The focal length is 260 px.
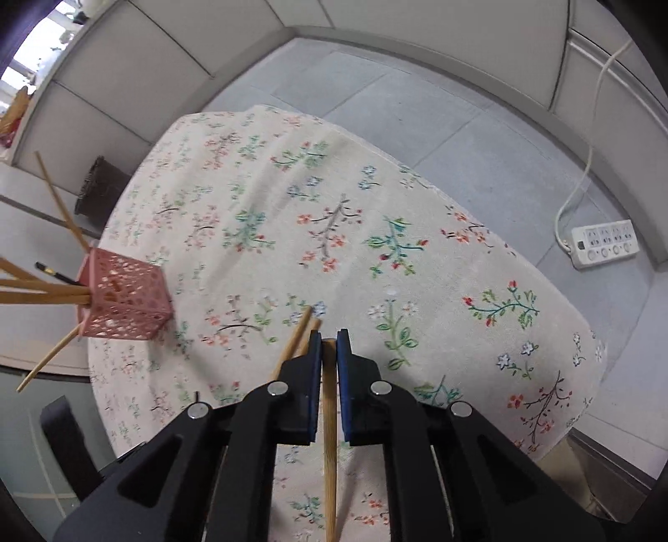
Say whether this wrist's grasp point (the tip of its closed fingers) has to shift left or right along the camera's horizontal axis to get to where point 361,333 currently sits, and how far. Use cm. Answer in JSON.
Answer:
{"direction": "right", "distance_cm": 2.0}

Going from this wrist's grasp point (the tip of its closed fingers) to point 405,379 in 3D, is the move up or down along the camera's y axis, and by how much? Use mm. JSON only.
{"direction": "down", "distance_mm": 29}

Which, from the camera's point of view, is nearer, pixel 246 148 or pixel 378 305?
pixel 378 305

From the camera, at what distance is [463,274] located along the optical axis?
14.8 cm

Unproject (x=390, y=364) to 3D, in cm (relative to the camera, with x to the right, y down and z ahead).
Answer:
(3.9, 5.6, 15.4)

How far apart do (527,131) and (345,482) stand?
686 millimetres

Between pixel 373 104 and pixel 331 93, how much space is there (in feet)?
0.499

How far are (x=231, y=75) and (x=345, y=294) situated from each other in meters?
1.219

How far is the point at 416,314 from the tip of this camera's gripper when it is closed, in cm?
6.0

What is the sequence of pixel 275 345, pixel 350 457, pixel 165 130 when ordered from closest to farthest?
pixel 350 457 < pixel 275 345 < pixel 165 130

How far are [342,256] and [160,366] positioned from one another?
243 mm

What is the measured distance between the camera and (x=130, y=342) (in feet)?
0.900

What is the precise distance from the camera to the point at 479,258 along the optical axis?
0.478 feet

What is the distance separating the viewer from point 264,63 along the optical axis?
814 millimetres

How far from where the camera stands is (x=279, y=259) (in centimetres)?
20.1

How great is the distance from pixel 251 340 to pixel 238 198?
136 mm

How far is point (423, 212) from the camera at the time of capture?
166 millimetres

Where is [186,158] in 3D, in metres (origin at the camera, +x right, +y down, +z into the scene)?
(-0.198, -0.163, 0.290)

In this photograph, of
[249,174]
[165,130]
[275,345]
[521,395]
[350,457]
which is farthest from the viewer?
[165,130]

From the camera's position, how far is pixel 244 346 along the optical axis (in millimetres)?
197

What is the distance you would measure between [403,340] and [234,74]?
1.269 m

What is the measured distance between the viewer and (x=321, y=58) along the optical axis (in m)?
0.679

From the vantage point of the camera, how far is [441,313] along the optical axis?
148 mm

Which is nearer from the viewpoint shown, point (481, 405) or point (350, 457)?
point (481, 405)

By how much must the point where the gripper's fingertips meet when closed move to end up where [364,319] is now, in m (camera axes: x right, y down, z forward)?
(0.022, -0.008, 0.037)

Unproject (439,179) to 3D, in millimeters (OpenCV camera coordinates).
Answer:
(212, -186, 438)
